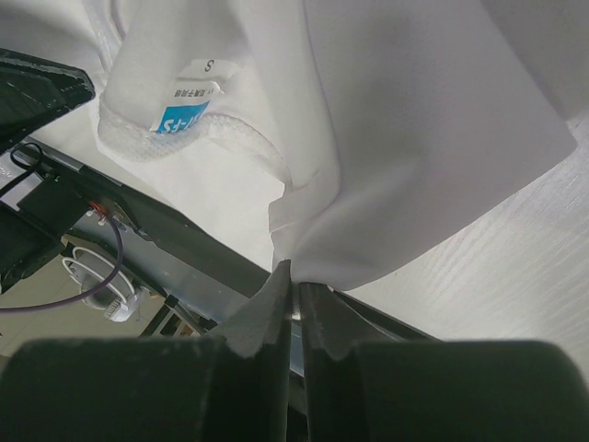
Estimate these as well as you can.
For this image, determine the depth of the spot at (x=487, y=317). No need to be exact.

Around 20 cm.

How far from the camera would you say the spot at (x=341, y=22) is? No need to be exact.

It's roughly 11 cm from the lens.

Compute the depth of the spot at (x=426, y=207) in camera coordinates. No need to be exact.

About 13 cm from the camera.

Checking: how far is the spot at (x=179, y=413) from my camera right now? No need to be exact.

3 cm.

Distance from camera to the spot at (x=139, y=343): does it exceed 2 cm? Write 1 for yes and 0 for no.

1

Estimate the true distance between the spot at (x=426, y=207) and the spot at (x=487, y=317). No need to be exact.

They're about 11 cm apart.

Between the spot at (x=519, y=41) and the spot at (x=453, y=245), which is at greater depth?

Farther: the spot at (x=453, y=245)

